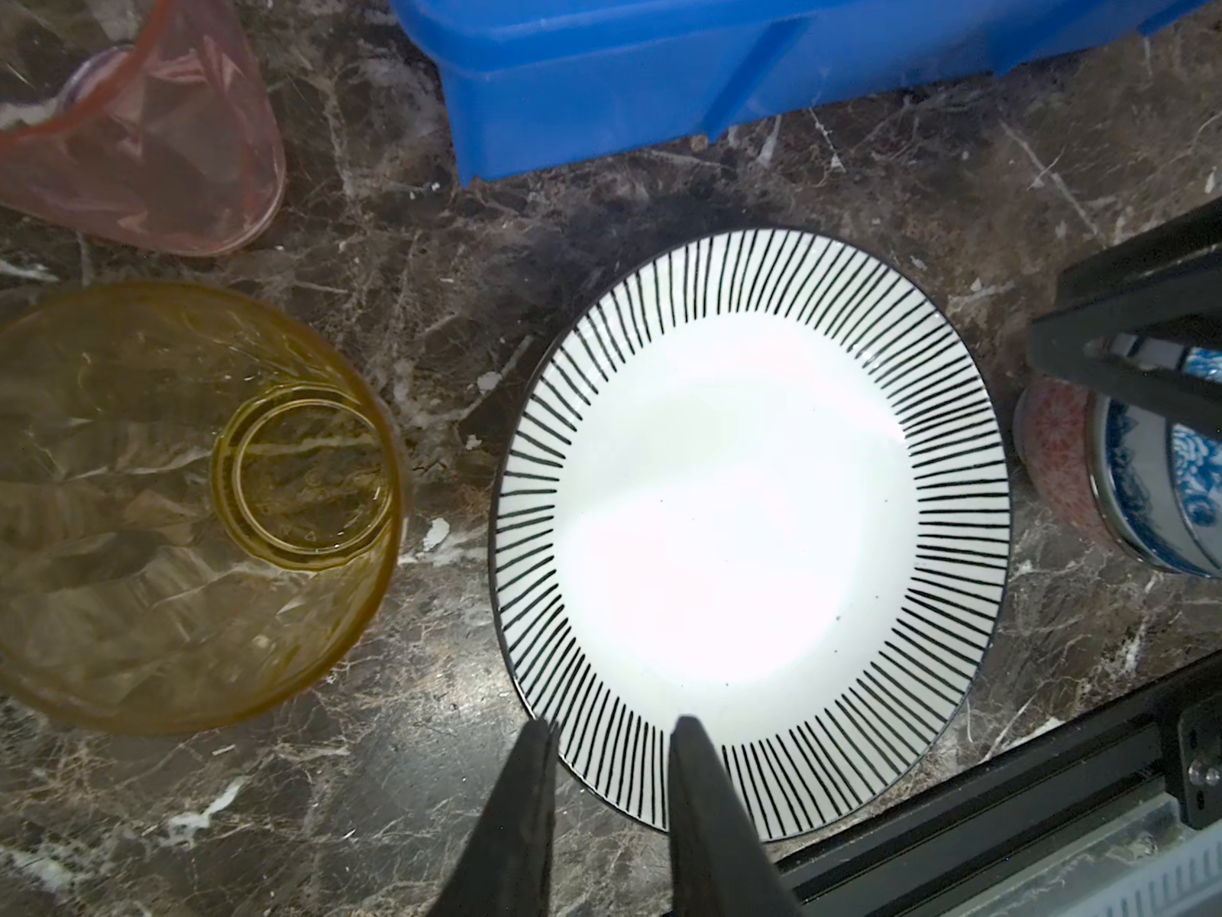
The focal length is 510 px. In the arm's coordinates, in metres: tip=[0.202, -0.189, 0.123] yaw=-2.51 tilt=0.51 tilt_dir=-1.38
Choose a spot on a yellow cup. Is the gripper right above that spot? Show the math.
Yellow cup: at (145, 509)
Where the gripper would land: (546, 615)
Gap right in the image ≈ -0.131 m
Gap up in the image ≈ 0.034 m
Image right, in the arm's axes = (cos(yaw), sin(yaw)) = (cos(-2.51), sin(-2.51)) = (-0.807, -0.590)
Image up, in the arm's axes = (-sin(yaw), cos(yaw)) = (0.590, -0.807)
Move = gap right × image right + gap up × image up = -0.131 × (-0.807, -0.590) + 0.034 × (0.590, -0.807) = (0.126, 0.050) m
Goal = tip + move = (0.202, -0.189) + (0.126, 0.050) = (0.328, -0.139) m
Distance to move = √(0.126² + 0.050²) = 0.136 m
Lined up (within 0.02 m)? 0.136 ≥ 0.02, so no
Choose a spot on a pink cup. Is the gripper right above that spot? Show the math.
Pink cup: at (105, 127)
Where the gripper would land: (546, 615)
Gap right in the image ≈ -0.093 m
Gap up in the image ≈ 0.110 m
Image right, in the arm's axes = (cos(yaw), sin(yaw)) = (cos(-2.51), sin(-2.51)) = (-0.807, -0.590)
Image up, in the arm's axes = (-sin(yaw), cos(yaw)) = (0.590, -0.807)
Move = gap right × image right + gap up × image up = -0.093 × (-0.807, -0.590) + 0.110 × (0.590, -0.807) = (0.140, -0.034) m
Goal = tip + move = (0.202, -0.189) + (0.140, -0.034) = (0.342, -0.223) m
Distance to move = √(0.140² + (-0.034)²) = 0.144 m
Lined up (within 0.02 m)? 0.144 ≥ 0.02, so no
